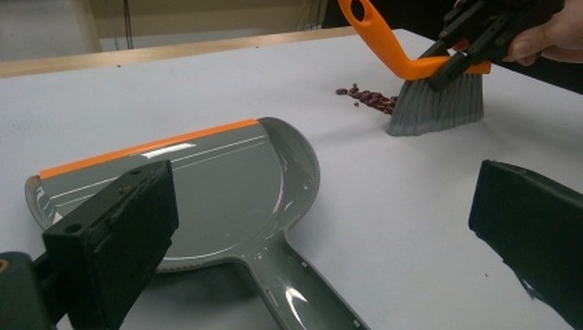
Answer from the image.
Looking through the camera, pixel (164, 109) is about 30 cm away.
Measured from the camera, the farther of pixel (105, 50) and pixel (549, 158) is pixel (105, 50).
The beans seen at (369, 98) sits 37 cm from the camera.
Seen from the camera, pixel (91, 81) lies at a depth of 32 cm.
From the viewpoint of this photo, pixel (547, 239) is 7 cm away.
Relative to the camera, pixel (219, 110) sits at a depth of 31 cm.
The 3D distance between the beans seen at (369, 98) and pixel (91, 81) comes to 32 cm.
